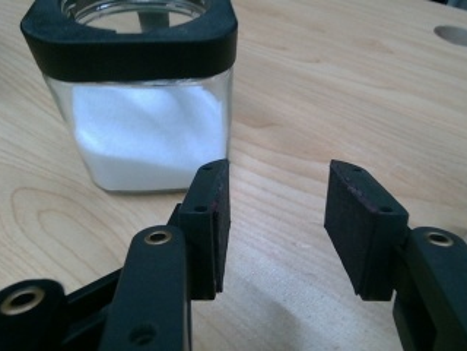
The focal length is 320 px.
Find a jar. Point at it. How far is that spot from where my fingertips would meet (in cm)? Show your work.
Where the fingertips would meet: at (278, 194), depth ≈ 11.2 cm
Jar: at (134, 56), depth ≈ 10.4 cm
Ahead = object depth - fingertip depth = 10.4 - 11.2 = -0.8 cm
Right of the fingertips ≈ -4.8 cm
Down from the fingertips ≈ -4.6 cm
Straight-line distance = √(ahead² + right² + down²) = √((-0.8)² + (-4.8)² + (-4.6)²) = 6.7 cm
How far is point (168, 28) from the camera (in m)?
0.108
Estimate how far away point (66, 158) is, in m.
0.175
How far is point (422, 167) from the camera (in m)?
0.190
